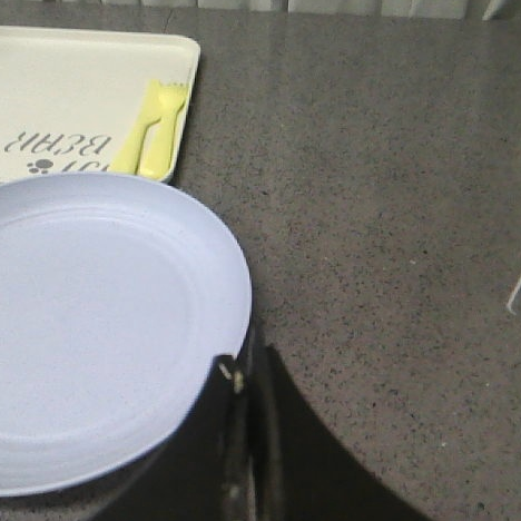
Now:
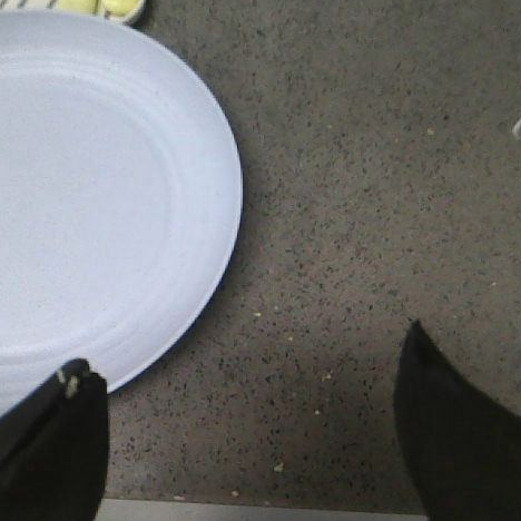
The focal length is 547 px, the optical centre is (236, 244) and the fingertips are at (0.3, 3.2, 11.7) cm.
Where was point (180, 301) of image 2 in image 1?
[195, 394]
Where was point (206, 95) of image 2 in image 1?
[224, 232]
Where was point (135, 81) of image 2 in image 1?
[164, 224]
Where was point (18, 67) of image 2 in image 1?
[69, 215]
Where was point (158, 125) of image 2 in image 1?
[182, 255]
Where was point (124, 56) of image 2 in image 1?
[156, 206]
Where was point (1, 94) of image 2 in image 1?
[53, 235]
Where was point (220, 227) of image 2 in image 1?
[232, 332]
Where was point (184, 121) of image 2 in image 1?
[203, 251]
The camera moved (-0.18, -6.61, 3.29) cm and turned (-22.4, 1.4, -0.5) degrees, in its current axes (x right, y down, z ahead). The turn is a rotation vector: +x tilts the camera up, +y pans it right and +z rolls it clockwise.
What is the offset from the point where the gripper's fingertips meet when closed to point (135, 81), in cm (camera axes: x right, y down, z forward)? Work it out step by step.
Same point in image 1: (164, 224)
Lens distortion: small
Corrected for the turn = (164, 224) rotated by (22.4, -1.4, 0.5) degrees = (144, -7)
Shift in y = -7 - 81 = -88 px
Pixels from centre = -7 - 244 = -251 px
Depth = (focal length · move down - pixels from centre · move ahead) / shift = (547 · (-6.61) - (-251) · 3.29) / (-88) = (-3615.67 - (-825.79)) / (-88) = -2789.88 / (-88) = 31.7 cm
Right of the camera = (x - centre x) · depth / focal length = (135 - 236) · 31.7 / 547 = -5.9 cm
Down from the camera = (y - centre y) · depth / focal length = (81 - 244) · 31.7 / 547 = -9.4 cm
Offset = (right, down, depth) - fingertips = (-5.9, -9.4, 31.7) - (0.3, 3.2, 11.7) = (-6.2, -12.6, 20.0) cm
If I closed now, would that point be between the fingertips? no
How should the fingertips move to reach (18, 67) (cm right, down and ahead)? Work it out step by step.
Same point in image 1: (69, 215)
Lens distortion: small
Corrected for the turn = (69, 215) rotated by (22.4, -1.4, 0.5) degrees = (37, -19)
Shift in y = -19 - 67 = -86 px
Pixels from centre = -19 - 244 = -263 px
Depth = (focal length · move down - pixels from centre · move ahead) / shift = (547 · (-6.61) - (-263) · 3.29) / (-86) = (-3615.67 - (-865.27)) / (-86) = -2750.4 / (-86) = 32.0 cm
Right of the camera = (x - centre x) · depth / focal length = (18 - 236) · 32.0 / 547 = -12.8 cm
Down from the camera = (y - centre y) · depth / focal length = (67 - 244) · 32.0 / 547 = -10.4 cm
Offset = (right, down, depth) - fingertips = (-12.8, -10.4, 32.0) - (0.3, 3.2, 11.7) = (-13.1, -13.6, 20.3) cm
If I closed now, would that point be between the fingertips? no
